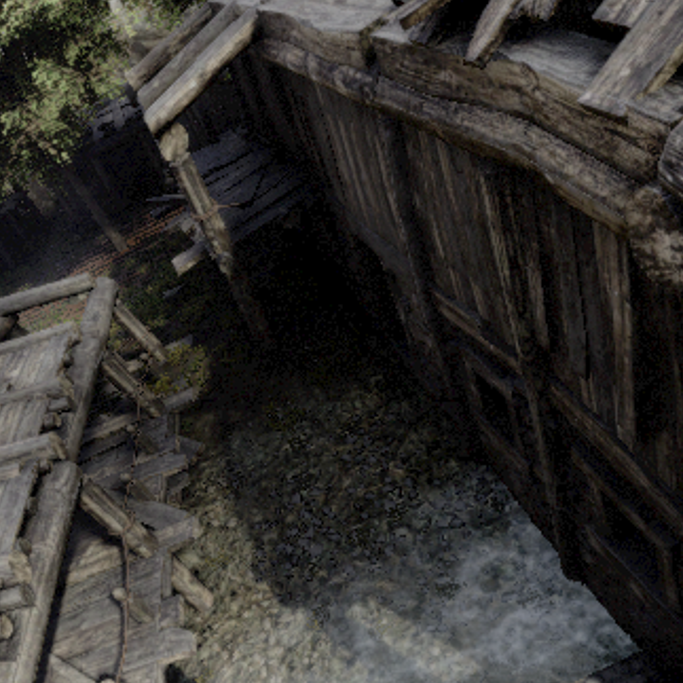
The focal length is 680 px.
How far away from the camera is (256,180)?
14.8 metres

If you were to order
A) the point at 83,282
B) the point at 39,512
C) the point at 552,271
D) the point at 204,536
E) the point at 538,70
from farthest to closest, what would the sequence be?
the point at 83,282 > the point at 204,536 > the point at 39,512 > the point at 552,271 > the point at 538,70

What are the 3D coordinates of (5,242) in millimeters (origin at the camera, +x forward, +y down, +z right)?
(34596, -5155, -17729)

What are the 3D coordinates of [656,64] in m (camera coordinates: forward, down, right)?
(4.18, -1.41, 1.61)

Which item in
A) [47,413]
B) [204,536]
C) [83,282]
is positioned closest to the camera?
[47,413]

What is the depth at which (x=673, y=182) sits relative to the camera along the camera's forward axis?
391cm

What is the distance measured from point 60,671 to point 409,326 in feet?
24.6

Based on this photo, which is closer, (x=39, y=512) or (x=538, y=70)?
(x=538, y=70)

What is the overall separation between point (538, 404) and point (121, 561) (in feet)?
23.3

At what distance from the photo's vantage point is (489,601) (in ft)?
31.9

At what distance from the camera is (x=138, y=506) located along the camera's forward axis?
11.5 meters

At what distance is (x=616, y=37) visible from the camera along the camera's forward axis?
8422mm

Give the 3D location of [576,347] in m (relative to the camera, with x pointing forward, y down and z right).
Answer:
(6.01, 0.11, 1.88)

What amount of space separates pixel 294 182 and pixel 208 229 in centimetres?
207

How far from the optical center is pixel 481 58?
5.47 metres

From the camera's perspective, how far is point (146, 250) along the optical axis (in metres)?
24.0

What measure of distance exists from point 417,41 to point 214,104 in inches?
994

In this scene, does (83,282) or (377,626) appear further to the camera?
(83,282)

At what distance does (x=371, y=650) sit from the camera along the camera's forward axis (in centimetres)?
971

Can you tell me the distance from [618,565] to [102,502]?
6.99 meters

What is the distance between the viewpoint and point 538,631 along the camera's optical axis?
9.17m

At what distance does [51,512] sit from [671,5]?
26.7 feet

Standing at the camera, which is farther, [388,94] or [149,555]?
[149,555]
